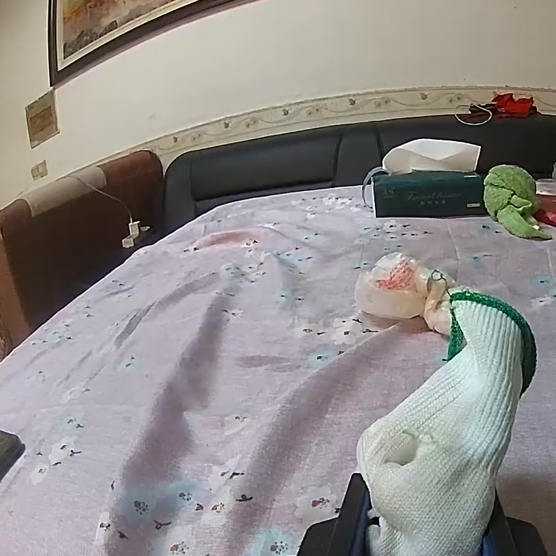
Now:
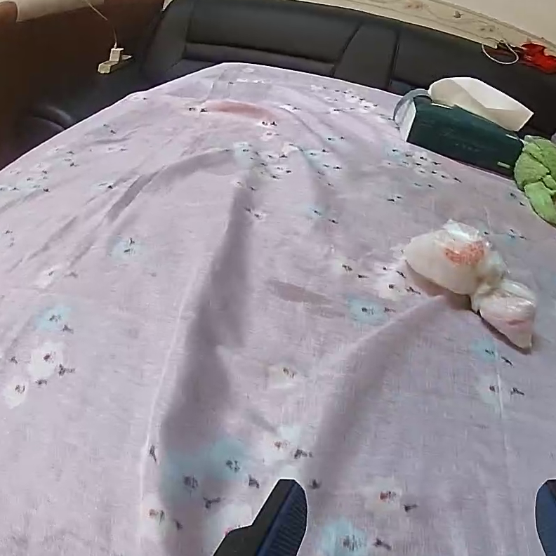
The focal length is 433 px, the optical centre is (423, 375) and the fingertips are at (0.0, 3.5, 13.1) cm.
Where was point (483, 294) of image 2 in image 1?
[431, 309]
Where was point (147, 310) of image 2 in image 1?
[140, 401]
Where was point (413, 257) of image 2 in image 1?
[360, 302]
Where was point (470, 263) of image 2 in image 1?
[403, 285]
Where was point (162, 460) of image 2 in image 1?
[118, 491]
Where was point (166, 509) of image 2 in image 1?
[112, 522]
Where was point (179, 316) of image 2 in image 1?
[154, 396]
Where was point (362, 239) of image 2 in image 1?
[327, 305]
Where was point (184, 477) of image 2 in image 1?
[135, 501]
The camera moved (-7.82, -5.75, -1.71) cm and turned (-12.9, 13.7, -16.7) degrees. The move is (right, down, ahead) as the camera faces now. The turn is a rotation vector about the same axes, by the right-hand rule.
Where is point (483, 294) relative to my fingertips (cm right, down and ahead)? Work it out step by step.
Match in image 1: (431, 309)
Lens distortion: small
With the camera's turn undone = (431, 309) rotated by (12.9, -13.7, 16.7) degrees = (360, 192)
Parallax in x = 360 - 483 = -123 px
Pixels from centre = 360 - 423 = -63 px
Depth = (focal length * move right - pixels from centre * move ahead) / parallax = (433 * (-7.82) - (-63) * (-1.71)) / (-123) = (-3386.06 - 107.73) / (-123) = -3493.79 / (-123) = 28.4 cm
Right of the camera ≈ 4.1 cm
Down from the camera ≈ -5.4 cm
From the fingertips = (right, down, depth) - fingertips = (4.1, -5.4, 28.4) - (0.0, 3.5, 13.1) = (4.1, -8.9, 15.3) cm
If I closed now, would that point be between the fingertips? no
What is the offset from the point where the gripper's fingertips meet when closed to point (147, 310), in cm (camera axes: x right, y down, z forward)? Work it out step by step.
Match in image 1: (140, 401)
Lens distortion: too large to triangulate
Depth by eye ≈ 19.9 cm
Right of the camera ≈ -15.0 cm
Down from the camera ≈ -3.5 cm
From the fingertips = (right, down, depth) - fingertips = (-15.0, -3.5, 19.9) - (0.0, 3.5, 13.1) = (-15.0, -7.0, 6.8) cm
If I closed now, would that point be between the fingertips? no
